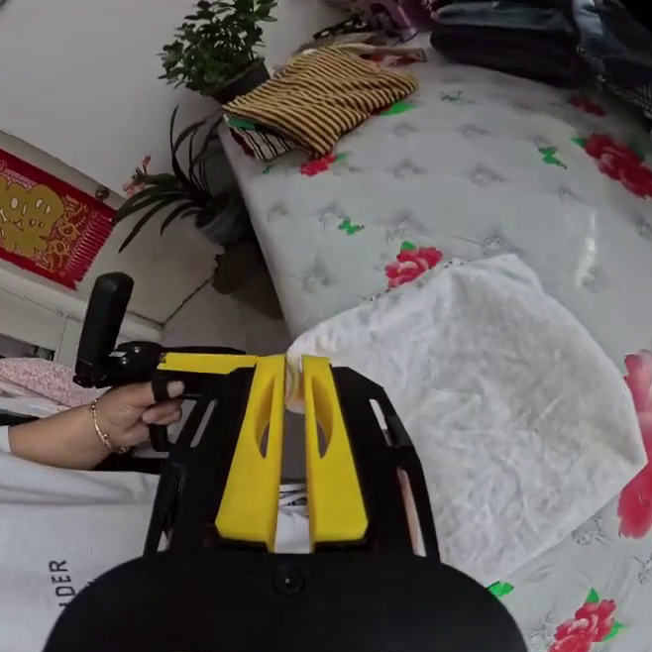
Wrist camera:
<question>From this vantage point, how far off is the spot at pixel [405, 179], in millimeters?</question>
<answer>Maybe 390 mm.</answer>
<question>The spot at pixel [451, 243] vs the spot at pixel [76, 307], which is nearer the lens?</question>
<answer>Pretty sure it's the spot at pixel [451, 243].</answer>
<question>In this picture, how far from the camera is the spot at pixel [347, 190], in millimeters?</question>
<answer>It's roughly 430 mm from the lens.</answer>
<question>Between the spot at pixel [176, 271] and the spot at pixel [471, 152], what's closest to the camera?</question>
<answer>Should be the spot at pixel [471, 152].</answer>
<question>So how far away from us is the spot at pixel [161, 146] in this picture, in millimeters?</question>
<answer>It's 882 mm away.</answer>
